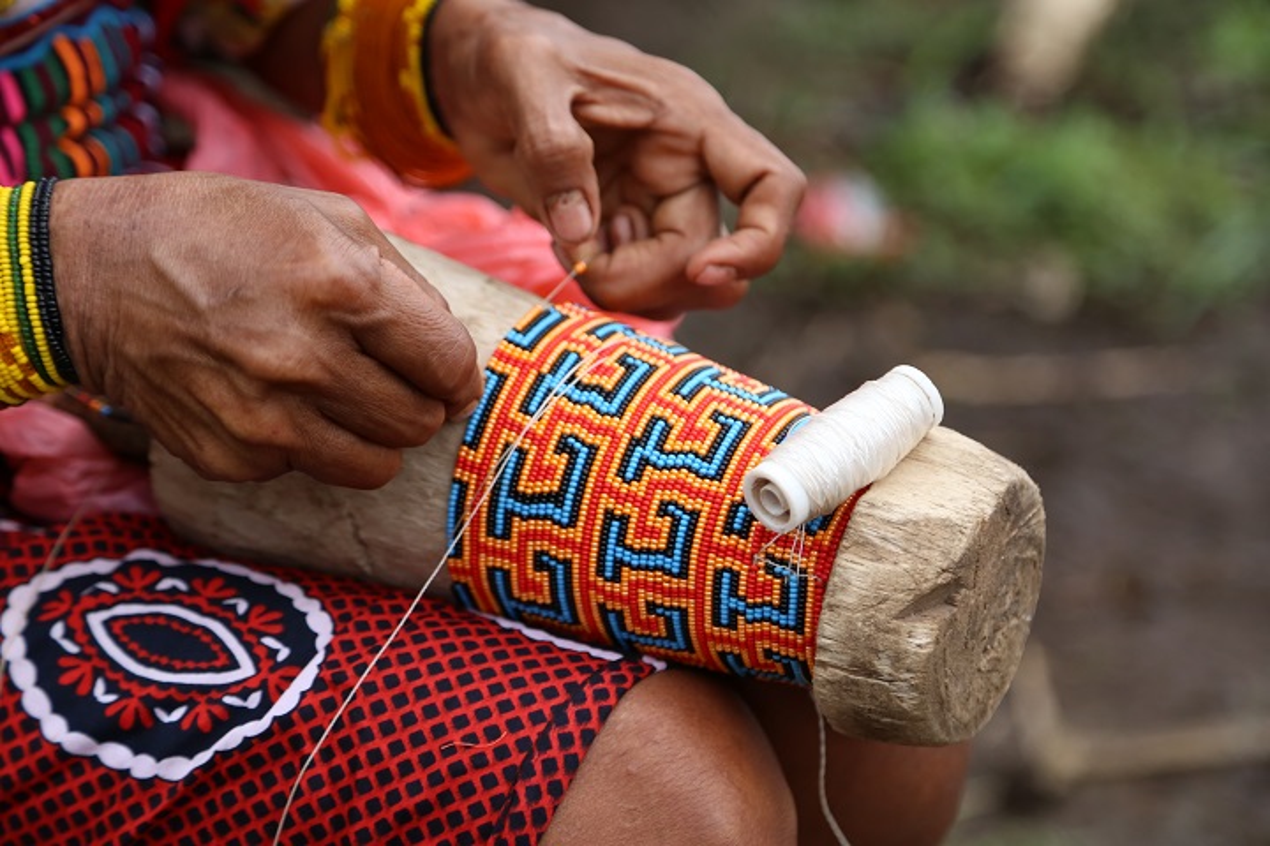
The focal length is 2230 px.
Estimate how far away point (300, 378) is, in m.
0.80
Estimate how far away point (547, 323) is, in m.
0.89
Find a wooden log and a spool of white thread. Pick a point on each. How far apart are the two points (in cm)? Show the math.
Wooden log: pixel (879, 587), depth: about 80.1 cm
Spool of white thread: pixel (844, 448), depth: about 79.6 cm
Offset in the image plane: about 5.2 cm
Depth offset = 80.1 - 79.6 = 0.5 cm
Total distance = sqrt(offset in the image plane^2 + depth offset^2) = sqrt(5.2^2 + 0.5^2) = 5.2 cm
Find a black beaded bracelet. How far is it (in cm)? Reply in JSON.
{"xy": [46, 281], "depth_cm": 81.1}
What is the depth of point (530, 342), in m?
0.88
